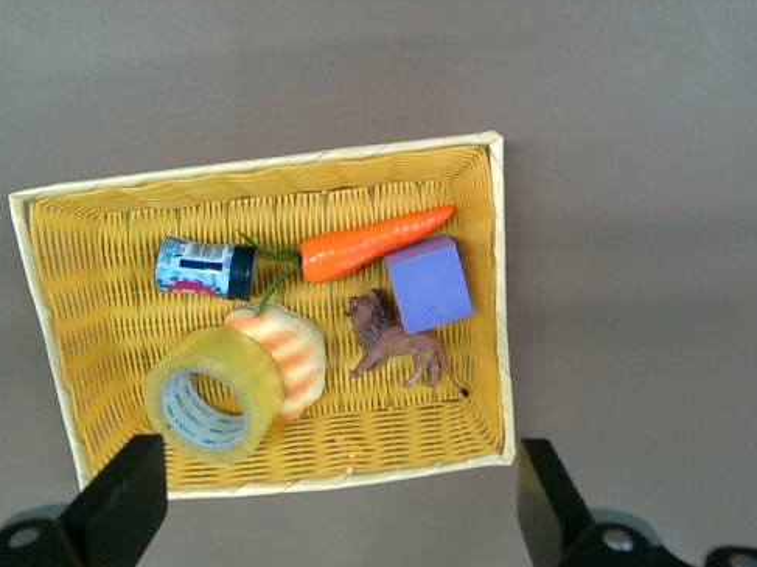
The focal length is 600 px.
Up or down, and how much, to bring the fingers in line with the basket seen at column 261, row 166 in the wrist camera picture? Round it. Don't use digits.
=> Up eight centimetres
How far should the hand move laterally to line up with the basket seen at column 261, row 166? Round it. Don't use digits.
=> Left eight centimetres
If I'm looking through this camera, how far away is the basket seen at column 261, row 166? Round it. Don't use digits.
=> Forty-seven centimetres
